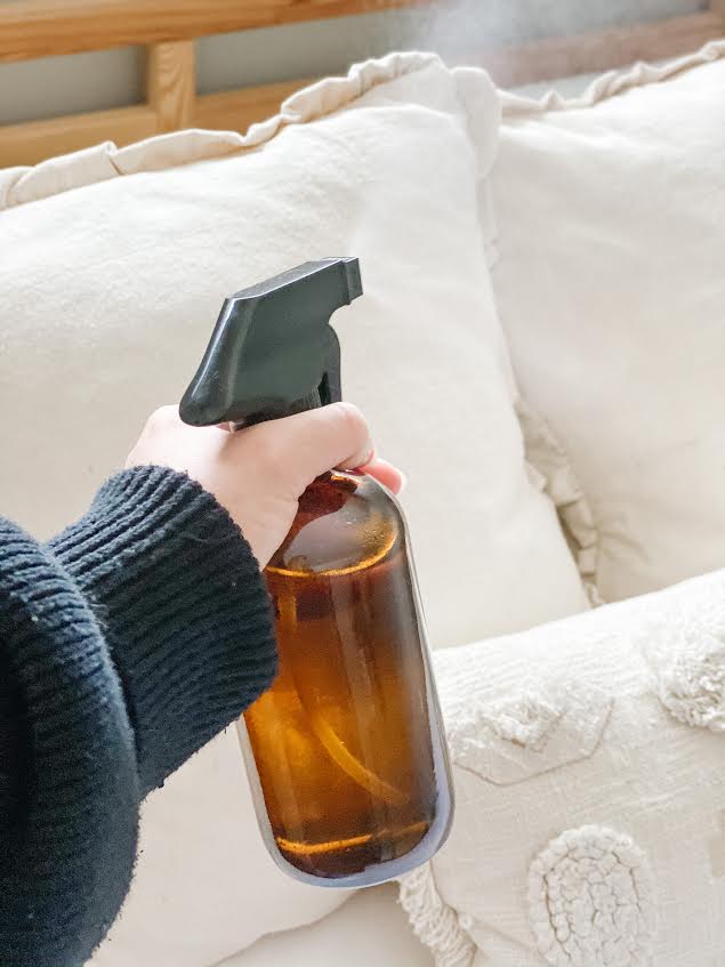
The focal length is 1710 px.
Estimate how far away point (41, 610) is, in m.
0.564
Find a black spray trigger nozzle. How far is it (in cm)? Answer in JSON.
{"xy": [273, 347], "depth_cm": 59.9}
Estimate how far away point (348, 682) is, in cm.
63.5
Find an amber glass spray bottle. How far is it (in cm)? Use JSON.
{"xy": [331, 614], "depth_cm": 63.1}
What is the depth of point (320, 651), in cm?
63.3
